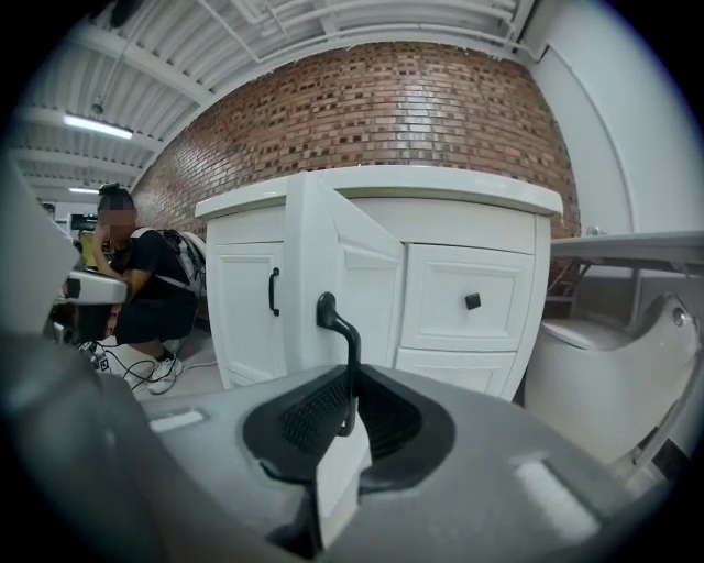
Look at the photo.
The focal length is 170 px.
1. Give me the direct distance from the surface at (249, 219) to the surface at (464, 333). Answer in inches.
It's about 23.9 in.
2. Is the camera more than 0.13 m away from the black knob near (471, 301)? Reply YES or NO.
YES.
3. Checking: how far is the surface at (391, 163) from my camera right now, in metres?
I'd estimate 0.746 m.
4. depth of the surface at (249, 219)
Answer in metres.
0.401 m.
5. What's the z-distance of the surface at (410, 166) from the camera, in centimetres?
Depth: 26.6 cm.
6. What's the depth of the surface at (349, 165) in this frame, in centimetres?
Somewhere near 79.0 cm.
